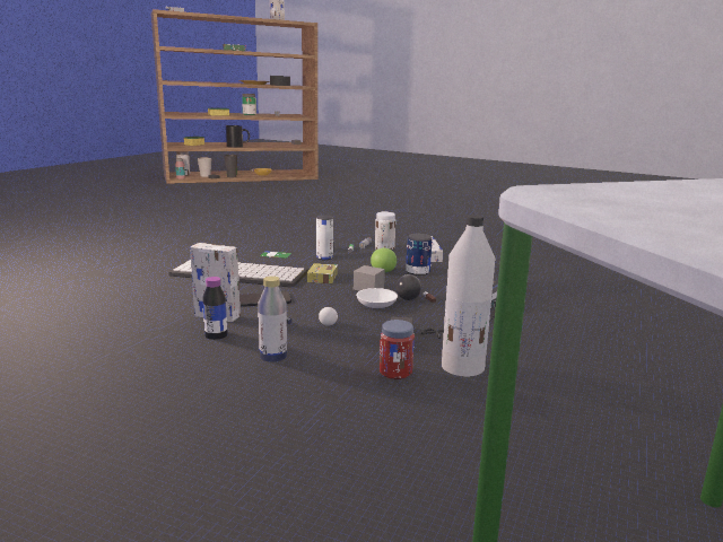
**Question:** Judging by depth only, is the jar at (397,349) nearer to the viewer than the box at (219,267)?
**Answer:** yes

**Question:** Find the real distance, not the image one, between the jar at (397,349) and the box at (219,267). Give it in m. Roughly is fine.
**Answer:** 0.5 meters

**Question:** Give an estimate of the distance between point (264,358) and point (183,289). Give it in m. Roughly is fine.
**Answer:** 0.5 meters

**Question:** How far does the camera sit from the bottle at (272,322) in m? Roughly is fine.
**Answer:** 1.2 meters

